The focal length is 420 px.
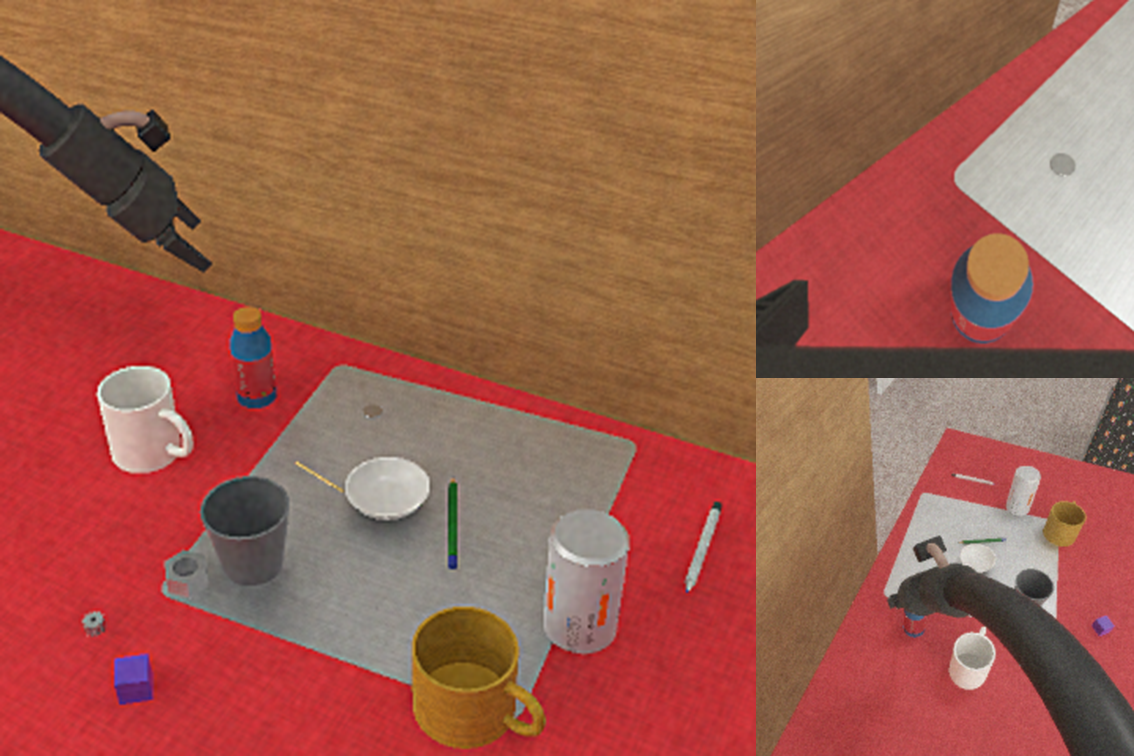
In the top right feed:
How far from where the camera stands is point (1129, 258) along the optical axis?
0.33 metres

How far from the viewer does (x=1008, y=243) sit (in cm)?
21.6

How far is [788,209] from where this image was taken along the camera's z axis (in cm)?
85.5

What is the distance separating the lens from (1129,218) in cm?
34.0

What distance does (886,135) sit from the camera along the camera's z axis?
0.92 metres

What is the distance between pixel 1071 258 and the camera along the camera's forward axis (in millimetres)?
327

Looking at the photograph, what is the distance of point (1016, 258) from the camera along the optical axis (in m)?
0.21

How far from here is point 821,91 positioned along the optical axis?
68.2 centimetres

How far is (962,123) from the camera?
1.258ft
